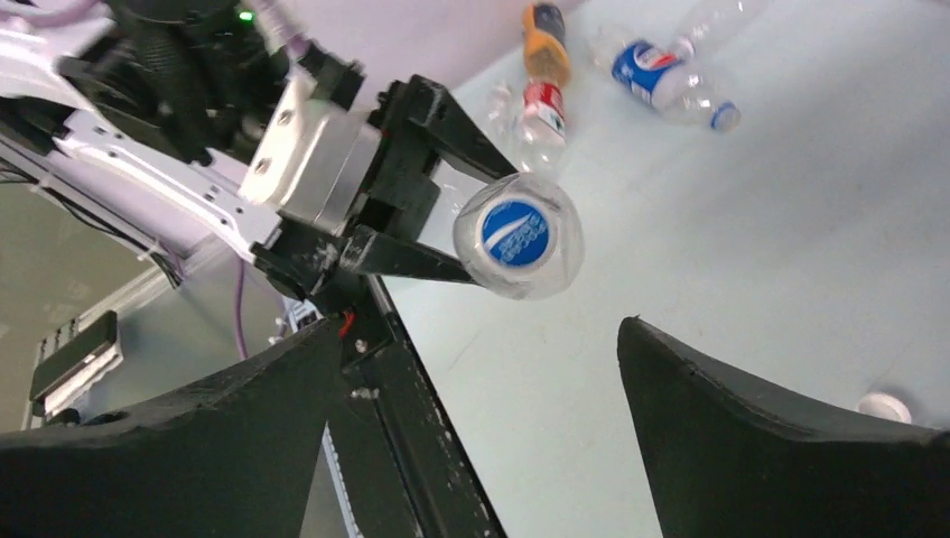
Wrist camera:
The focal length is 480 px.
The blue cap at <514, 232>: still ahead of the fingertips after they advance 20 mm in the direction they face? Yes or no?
Yes
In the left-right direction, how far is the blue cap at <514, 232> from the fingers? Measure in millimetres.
right 13
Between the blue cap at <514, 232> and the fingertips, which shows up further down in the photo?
The fingertips
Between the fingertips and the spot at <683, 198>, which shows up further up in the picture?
The spot at <683, 198>
